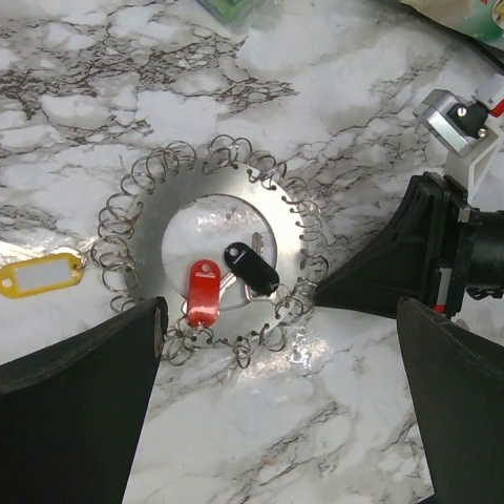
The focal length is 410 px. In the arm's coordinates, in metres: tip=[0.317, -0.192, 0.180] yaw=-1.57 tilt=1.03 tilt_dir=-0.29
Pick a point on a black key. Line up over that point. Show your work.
Black key: pixel (245, 263)
Going straight down, the gripper lands at: (196, 302)
Offset right in the image ~ 0.036 m
Offset up in the image ~ 0.029 m
Image right, in the arm's axes = (cos(yaw), sin(yaw)) = (cos(-1.57), sin(-1.57)) = (0.001, -1.000)
Image up, in the arm's axes = (-sin(yaw), cos(yaw)) = (1.000, 0.001)
Move = offset right * image right + offset up * image up = 0.036 * (0.001, -1.000) + 0.029 * (1.000, 0.001) = (0.029, -0.036) m
Target = tip + move = (0.317, -0.192) + (0.029, -0.036) = (0.346, -0.228) m
Length of the move = sqrt(0.029**2 + (-0.036)**2) = 0.046 m
Lined up before the move (within 0.02 m)? 0.046 >= 0.02, so no
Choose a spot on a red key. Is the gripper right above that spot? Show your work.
Red key: pixel (205, 272)
Going straight down, the gripper lands at: (196, 302)
Offset right in the image ~ 0.007 m
Offset up in the image ~ 0.021 m
Image right, in the arm's axes = (cos(yaw), sin(yaw)) = (cos(-1.57), sin(-1.57)) = (0.001, -1.000)
Image up, in the arm's axes = (-sin(yaw), cos(yaw)) = (1.000, 0.001)
Move = offset right * image right + offset up * image up = 0.007 * (0.001, -1.000) + 0.021 * (1.000, 0.001) = (0.021, -0.007) m
Target = tip + move = (0.317, -0.192) + (0.021, -0.007) = (0.338, -0.199) m
Length of the move = sqrt(0.021**2 + (-0.007)**2) = 0.022 m
Lined up (within 0.02 m)? 0.022 >= 0.02, so no
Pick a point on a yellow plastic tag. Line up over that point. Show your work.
Yellow plastic tag: pixel (33, 277)
Going straight down, the gripper lands at: (196, 302)
Offset right in the image ~ -0.101 m
Offset up in the image ~ 0.016 m
Image right, in the arm's axes = (cos(yaw), sin(yaw)) = (cos(-1.57), sin(-1.57)) = (0.001, -1.000)
Image up, in the arm's axes = (-sin(yaw), cos(yaw)) = (1.000, 0.001)
Move = offset right * image right + offset up * image up = -0.101 * (0.001, -1.000) + 0.016 * (1.000, 0.001) = (0.016, 0.101) m
Target = tip + move = (0.317, -0.192) + (0.016, 0.101) = (0.333, -0.091) m
Length of the move = sqrt(0.016**2 + 0.101**2) = 0.102 m
Lined up before the move (within 0.02 m)? 0.102 >= 0.02, so no
